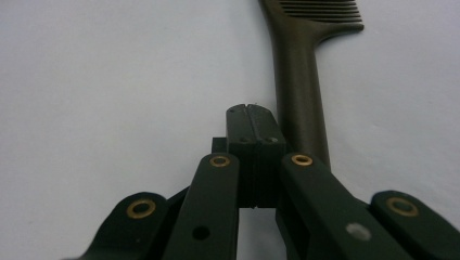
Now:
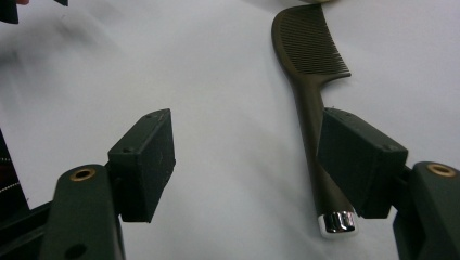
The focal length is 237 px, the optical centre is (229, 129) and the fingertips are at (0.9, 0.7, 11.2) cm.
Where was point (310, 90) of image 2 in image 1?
[298, 48]
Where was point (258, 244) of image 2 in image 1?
out of view
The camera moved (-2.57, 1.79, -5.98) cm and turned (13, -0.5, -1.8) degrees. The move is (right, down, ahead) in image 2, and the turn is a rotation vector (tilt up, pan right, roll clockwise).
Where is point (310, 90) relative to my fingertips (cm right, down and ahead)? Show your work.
In image 1: (298, 48)
Lens distortion: small
With the camera's turn undone = (298, 48) rotated by (-13, 0.5, 1.8) degrees = (298, 107)
Parallax in y = 107 - 90 = 17 px
Pixels from centre = 107 - 129 = -22 px
Depth = (focal length * move down - pixels from centre * move ahead) / parallax = (237 * 1.79 - (-22) * (-5.98)) / 17 = (424.23 - 131.56) / 17 = 292.67 / 17 = 17.2 cm
Right of the camera = (x - centre x) * depth / focal length = (310 - 229) * 17.2 / 237 = 5.9 cm
Down from the camera = (y - centre y) * depth / focal length = (90 - 129) * 17.2 / 237 = -2.8 cm
Offset = (right, down, depth) - fingertips = (5.9, -2.8, 17.2) - (0.9, 0.7, 11.2) = (5.0, -3.5, 6.0) cm
Between the fingers? no
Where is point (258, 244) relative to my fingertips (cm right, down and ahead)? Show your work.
In image 1: out of view, so can't triangulate
Depth ≈ 13.8 cm
Right of the camera = (x - centre x) * depth / focal length = (258 - 229) * 13.8 / 237 = 1.7 cm
Down from the camera = (y - centre y) * depth / focal length = (244 - 129) * 13.8 / 237 = 6.7 cm
Offset = (right, down, depth) - fingertips = (1.7, 6.7, 13.8) - (0.9, 0.7, 11.2) = (0.8, 6.0, 2.6) cm
Between the fingers? no
